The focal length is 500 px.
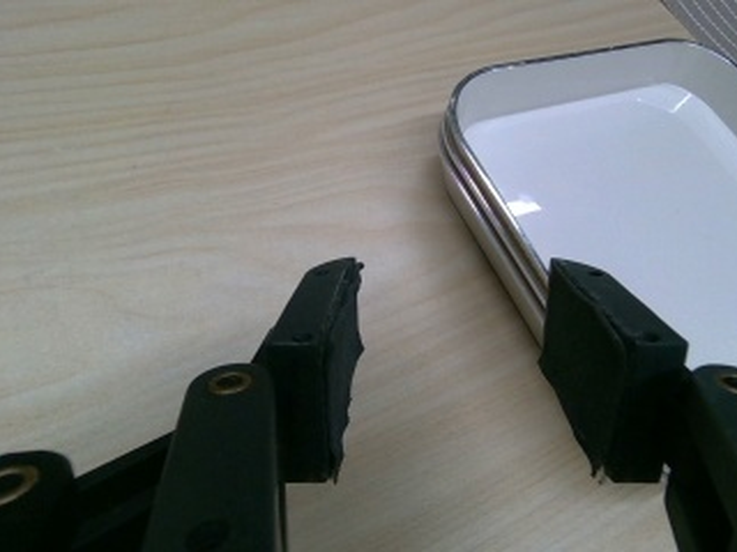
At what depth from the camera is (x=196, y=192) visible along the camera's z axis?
169 mm

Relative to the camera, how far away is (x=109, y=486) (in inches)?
2.51

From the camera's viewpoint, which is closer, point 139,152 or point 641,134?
point 139,152

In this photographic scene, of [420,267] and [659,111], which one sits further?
[659,111]

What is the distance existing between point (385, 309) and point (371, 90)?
0.099m

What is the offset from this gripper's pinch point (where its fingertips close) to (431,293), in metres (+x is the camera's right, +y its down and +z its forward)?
(0.001, -0.002, 0.052)

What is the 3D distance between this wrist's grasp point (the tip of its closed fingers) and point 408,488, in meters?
0.055

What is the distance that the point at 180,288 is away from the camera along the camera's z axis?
15.2 centimetres

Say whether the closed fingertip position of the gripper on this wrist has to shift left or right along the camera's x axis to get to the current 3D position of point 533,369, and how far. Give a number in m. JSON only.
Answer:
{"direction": "right", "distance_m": 0.033}

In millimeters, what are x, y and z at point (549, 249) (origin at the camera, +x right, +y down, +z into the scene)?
(65, -9, 174)

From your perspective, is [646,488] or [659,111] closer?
[646,488]

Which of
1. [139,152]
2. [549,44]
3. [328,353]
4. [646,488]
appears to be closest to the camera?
[328,353]

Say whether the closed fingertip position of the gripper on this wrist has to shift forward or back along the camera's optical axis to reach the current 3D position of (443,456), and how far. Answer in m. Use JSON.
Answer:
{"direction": "forward", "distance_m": 0.027}

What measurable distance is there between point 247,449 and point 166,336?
97 millimetres

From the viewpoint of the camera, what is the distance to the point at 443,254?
0.565 feet

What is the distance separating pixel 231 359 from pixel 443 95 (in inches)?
5.53

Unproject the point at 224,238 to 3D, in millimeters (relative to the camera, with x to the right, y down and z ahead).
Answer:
(-45, -12, 162)

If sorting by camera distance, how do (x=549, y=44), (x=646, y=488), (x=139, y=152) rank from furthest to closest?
(x=549, y=44) → (x=139, y=152) → (x=646, y=488)

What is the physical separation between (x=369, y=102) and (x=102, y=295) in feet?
0.394

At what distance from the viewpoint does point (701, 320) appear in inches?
6.68

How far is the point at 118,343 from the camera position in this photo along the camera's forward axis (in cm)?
14.2

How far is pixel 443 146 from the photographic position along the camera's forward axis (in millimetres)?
168

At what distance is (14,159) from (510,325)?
0.165 meters

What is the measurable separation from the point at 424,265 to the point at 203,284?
0.070 metres

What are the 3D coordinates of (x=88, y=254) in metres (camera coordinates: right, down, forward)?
(-0.081, -0.006, 0.153)

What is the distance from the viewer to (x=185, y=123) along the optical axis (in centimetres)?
18.2

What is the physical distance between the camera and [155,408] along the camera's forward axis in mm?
135
